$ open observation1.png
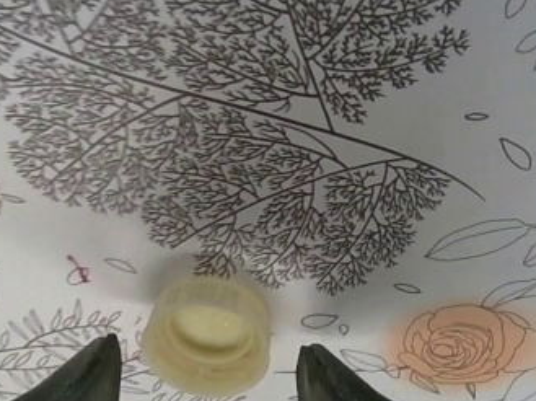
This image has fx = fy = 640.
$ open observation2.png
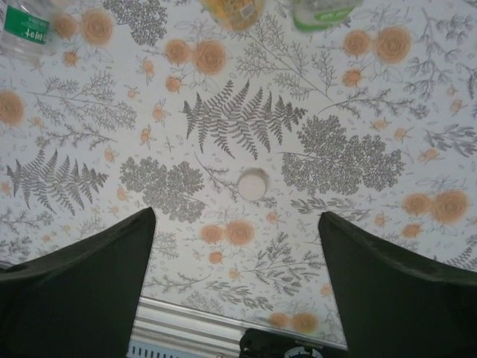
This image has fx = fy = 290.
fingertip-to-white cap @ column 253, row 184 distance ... 0.24 metres.
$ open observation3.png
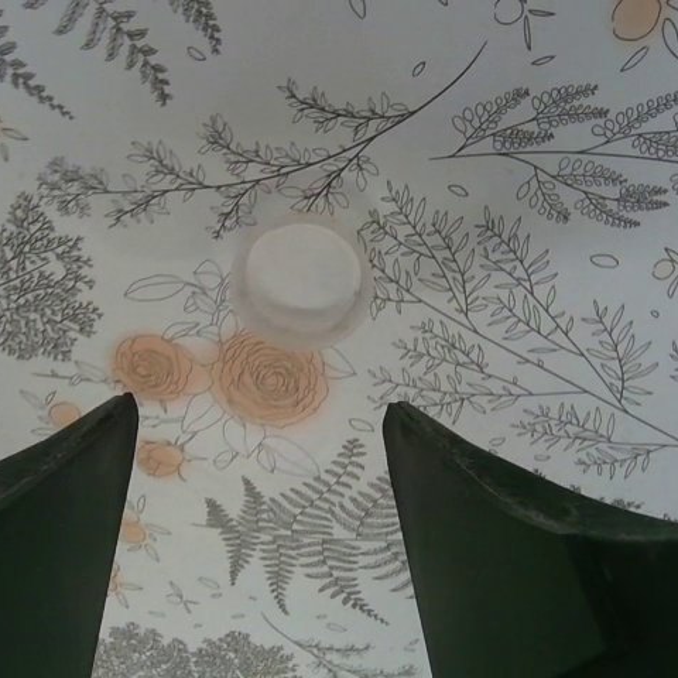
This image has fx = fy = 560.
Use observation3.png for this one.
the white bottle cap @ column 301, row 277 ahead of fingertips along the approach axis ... 0.04 metres.
